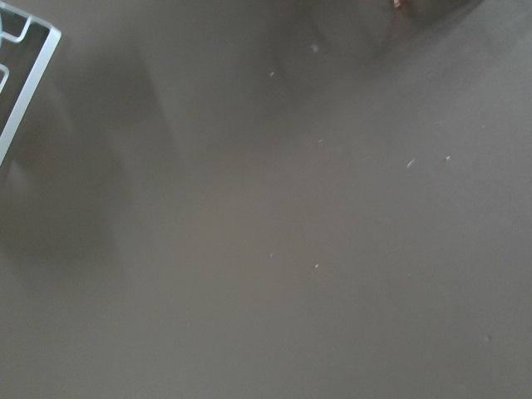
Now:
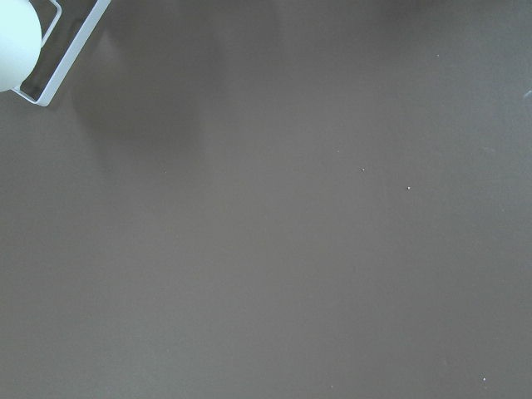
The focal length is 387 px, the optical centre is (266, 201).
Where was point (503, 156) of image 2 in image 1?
[398, 225]
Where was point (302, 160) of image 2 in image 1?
[212, 255]
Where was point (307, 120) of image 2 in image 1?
[211, 217]
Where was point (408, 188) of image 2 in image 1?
[315, 267]
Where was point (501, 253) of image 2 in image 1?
[413, 317]
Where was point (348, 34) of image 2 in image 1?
[236, 133]
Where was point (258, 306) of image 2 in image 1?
out of view
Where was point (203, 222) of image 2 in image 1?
[127, 328]
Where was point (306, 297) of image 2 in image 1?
[236, 387]
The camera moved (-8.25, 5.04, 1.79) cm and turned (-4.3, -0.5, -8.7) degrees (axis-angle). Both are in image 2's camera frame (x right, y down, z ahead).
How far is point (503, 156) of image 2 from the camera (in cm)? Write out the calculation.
In image 1: (398, 225)
Lens distortion: small
With the camera's turn undone = (398, 225) rotated by (4.3, 0.5, 8.7) degrees = (398, 216)
Parallax in x = 398 - 503 = -105 px
Pixels from centre = 398 - 266 = 132 px
Depth = (focal length · move right - pixels from centre · move ahead) / parallax = (387 · (-8.25) - 132 · 1.79) / (-105) = (-3192.75 - 236.28) / (-105) = -3429.03 / (-105) = 32.7 cm
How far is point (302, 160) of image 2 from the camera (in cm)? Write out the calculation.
In image 1: (212, 255)
Lens distortion: small
With the camera's turn undone = (212, 255) rotated by (4.3, 0.5, 8.7) degrees = (210, 217)
Parallax in x = 210 - 302 = -92 px
Pixels from centre = 210 - 266 = -56 px
Depth = (focal length · move right - pixels from centre · move ahead) / parallax = (387 · (-8.25) - (-56) · 1.79) / (-92) = (-3192.75 - (-100.24)) / (-92) = -3092.51 / (-92) = 33.6 cm
